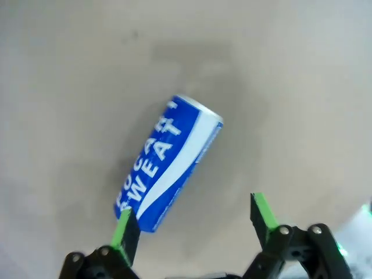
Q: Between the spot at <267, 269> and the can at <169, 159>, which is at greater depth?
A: can at <169, 159>
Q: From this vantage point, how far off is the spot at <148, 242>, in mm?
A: 238
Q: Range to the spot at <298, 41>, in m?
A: 0.221
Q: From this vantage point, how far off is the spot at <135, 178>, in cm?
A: 18.7
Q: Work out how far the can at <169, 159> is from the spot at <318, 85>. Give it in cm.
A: 22.8
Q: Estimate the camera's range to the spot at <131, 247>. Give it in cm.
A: 11.9
